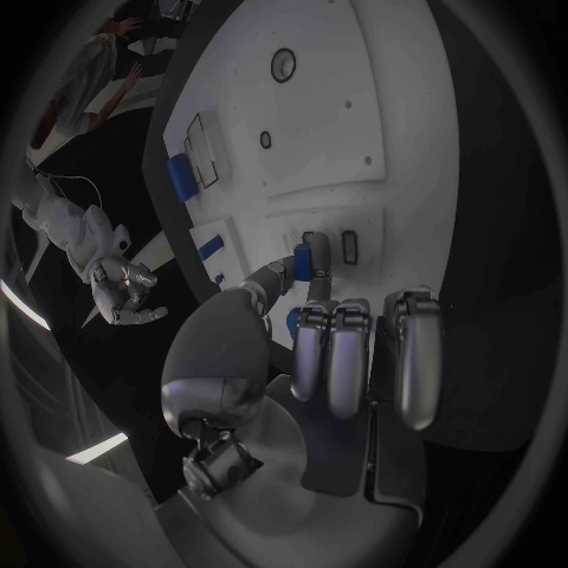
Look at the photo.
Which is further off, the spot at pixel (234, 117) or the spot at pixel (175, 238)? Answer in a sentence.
The spot at pixel (175, 238) is further.
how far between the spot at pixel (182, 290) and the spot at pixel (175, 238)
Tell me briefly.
Best guess: 104.6 cm.
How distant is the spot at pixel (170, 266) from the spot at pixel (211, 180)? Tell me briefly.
~146.3 cm
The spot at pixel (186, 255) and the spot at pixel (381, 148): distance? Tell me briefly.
Roughly 52.0 cm.
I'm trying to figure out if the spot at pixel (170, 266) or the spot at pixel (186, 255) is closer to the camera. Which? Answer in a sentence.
It looks like the spot at pixel (186, 255) is nearer.
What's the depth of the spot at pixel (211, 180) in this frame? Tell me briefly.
Depth: 16.0 cm.
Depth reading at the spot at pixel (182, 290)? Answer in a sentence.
It's roughly 129.1 cm from the lens.
